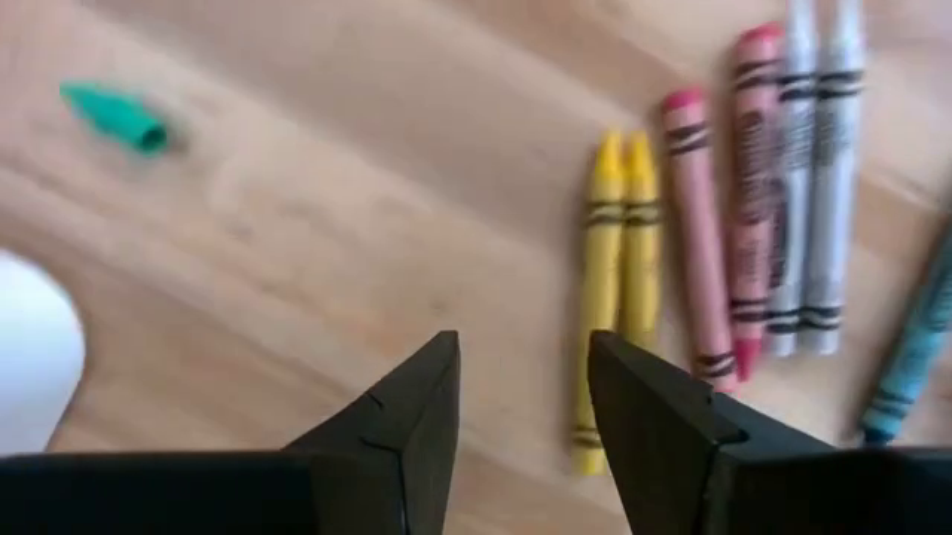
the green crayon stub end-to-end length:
1.1 inches
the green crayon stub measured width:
0.5 inches
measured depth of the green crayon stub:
4.6 inches
